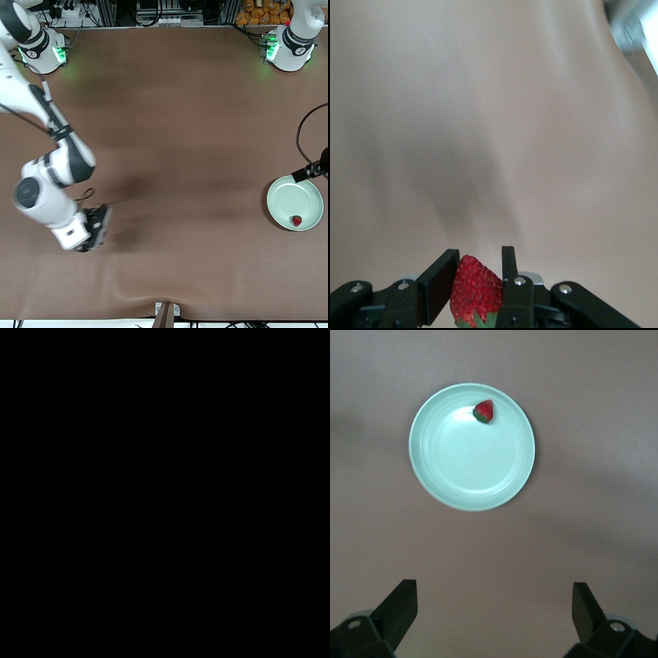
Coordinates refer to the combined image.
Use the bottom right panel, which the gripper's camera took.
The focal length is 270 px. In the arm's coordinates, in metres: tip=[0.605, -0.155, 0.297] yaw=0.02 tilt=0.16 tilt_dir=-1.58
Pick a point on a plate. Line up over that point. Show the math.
Plate: pixel (471, 466)
Where the gripper would land: (506, 492)
Error right in the image: about -0.058 m
Error up in the image: about 0.042 m
Image right, in the arm's axes = (cos(yaw), sin(yaw)) = (cos(0.02), sin(0.02)) = (1.000, 0.020)
Image up, in the arm's axes = (-sin(yaw), cos(yaw)) = (-0.020, 1.000)
Move = error right * image right + error up * image up = -0.058 * (1.000, 0.020) + 0.042 * (-0.020, 1.000) = (-0.059, 0.041) m
Target = tip + move = (0.605, -0.155) + (-0.059, 0.041) = (0.546, -0.114) m
Length of the move = sqrt((-0.059)^2 + 0.041^2) = 0.072 m
Lined up before moving (within 0.02 m)? 0.072 >= 0.02, so no
